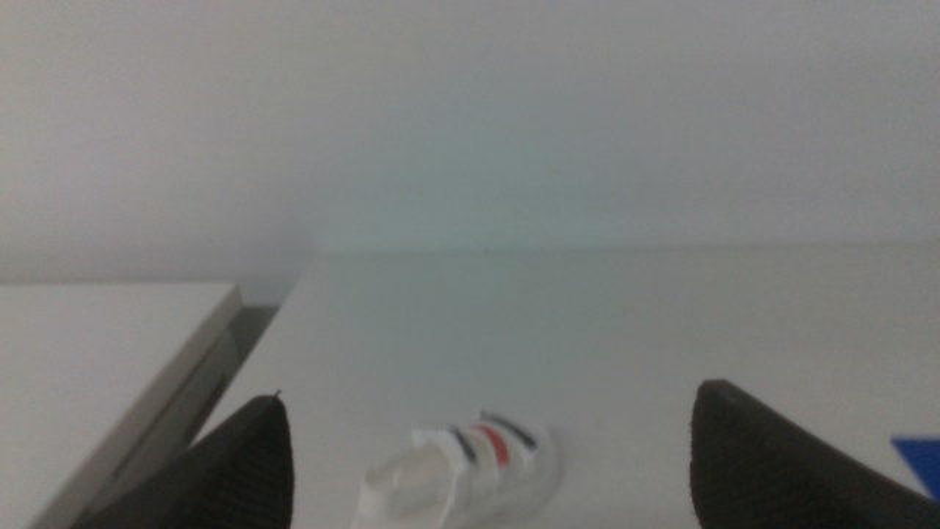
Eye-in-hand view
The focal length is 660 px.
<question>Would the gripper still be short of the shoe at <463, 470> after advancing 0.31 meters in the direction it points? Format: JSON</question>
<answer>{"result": false}</answer>
